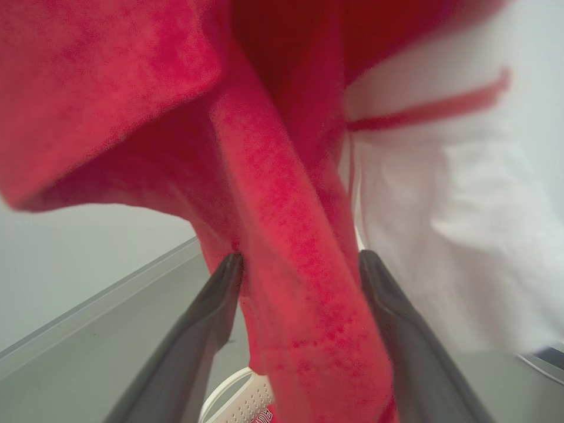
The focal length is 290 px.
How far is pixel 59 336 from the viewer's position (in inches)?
24.21

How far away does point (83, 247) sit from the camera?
631mm

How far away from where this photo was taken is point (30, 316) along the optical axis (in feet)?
1.89

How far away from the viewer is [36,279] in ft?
1.86

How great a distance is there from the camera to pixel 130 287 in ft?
2.31

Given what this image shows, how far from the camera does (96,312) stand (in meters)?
0.66

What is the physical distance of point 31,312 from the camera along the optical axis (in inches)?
22.71

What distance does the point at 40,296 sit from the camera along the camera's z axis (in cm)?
58.8
